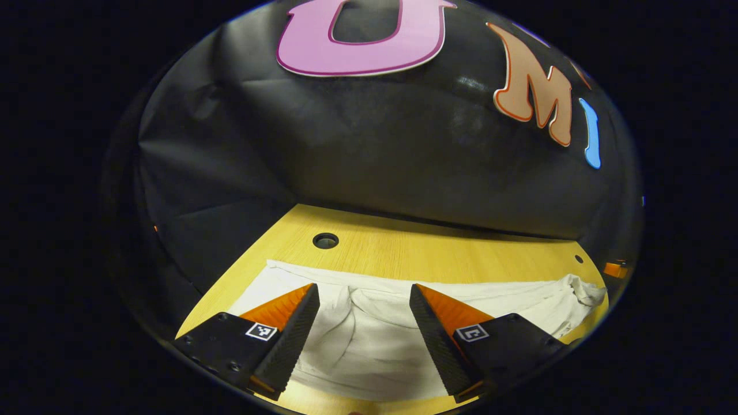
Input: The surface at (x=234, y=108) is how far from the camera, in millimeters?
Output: Approximately 239 millimeters.
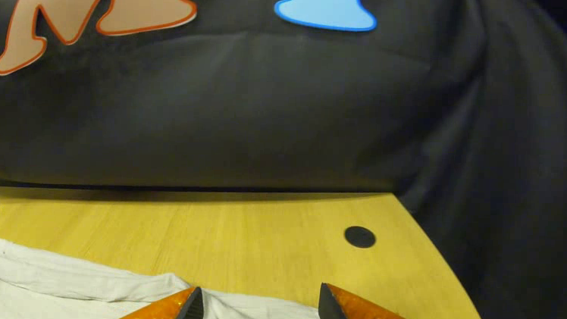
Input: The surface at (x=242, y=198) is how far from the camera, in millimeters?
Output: Approximately 454 millimeters.
